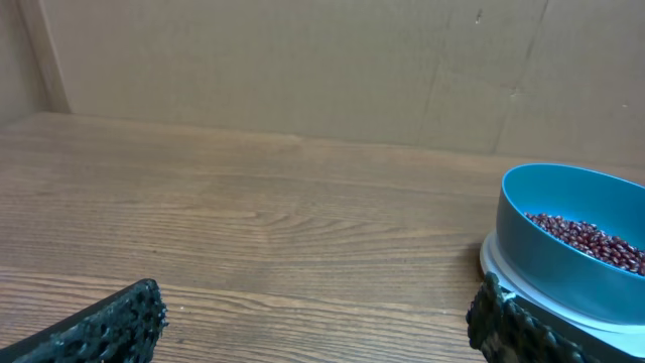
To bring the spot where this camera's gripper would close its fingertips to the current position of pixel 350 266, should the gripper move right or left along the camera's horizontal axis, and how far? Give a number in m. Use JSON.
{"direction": "right", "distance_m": 0.028}

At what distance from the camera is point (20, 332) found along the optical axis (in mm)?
249

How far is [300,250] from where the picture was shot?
35.1cm

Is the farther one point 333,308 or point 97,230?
point 97,230

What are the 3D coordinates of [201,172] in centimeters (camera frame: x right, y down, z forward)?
(-17.8, -1.4, 47.4)

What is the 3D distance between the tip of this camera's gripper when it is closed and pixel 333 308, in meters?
0.21

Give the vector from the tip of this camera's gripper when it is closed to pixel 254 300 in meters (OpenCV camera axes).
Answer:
(-0.061, 0.072, 0.196)

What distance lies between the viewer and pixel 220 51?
55.4cm

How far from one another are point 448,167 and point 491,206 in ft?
0.37

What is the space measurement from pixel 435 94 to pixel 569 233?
1.078 feet

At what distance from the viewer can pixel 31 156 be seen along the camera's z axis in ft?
1.55

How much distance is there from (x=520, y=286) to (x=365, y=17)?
0.44 m

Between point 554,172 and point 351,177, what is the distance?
0.832ft

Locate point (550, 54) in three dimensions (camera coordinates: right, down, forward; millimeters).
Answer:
(374, -210, 535)

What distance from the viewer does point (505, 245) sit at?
0.29m

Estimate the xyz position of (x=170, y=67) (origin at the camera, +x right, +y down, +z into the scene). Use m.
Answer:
(-0.268, -0.202, 0.570)

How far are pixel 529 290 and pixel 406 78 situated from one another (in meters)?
0.40

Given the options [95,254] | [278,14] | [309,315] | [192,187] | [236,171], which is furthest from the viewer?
[278,14]

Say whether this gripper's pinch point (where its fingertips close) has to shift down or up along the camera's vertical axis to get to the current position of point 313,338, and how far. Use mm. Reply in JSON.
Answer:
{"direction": "down", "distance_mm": 93}

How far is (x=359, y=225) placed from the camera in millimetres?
398

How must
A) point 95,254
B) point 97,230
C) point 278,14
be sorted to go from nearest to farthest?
point 95,254
point 97,230
point 278,14

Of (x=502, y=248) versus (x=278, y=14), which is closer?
(x=502, y=248)

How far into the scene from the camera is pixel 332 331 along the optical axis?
0.27 meters

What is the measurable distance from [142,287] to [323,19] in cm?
52.6

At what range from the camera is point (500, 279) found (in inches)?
11.78

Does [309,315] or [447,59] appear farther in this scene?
[447,59]

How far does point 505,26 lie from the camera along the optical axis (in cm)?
51.8
